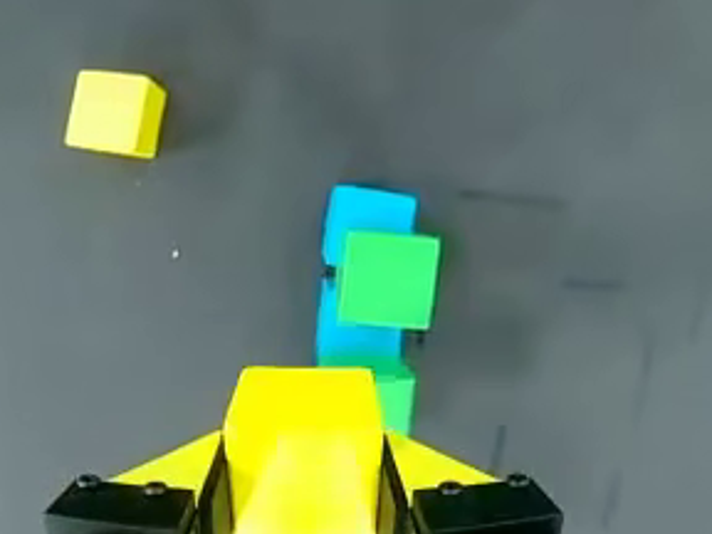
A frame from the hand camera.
To pick up the green cube at (389,280), how wide is it across? Report lengths in m.
Approx. 0.032 metres
Length of the straight line joining the blue cube at (369,213) and the yellow cube at (307,456)? Report lengths in m.
Approx. 0.113 metres
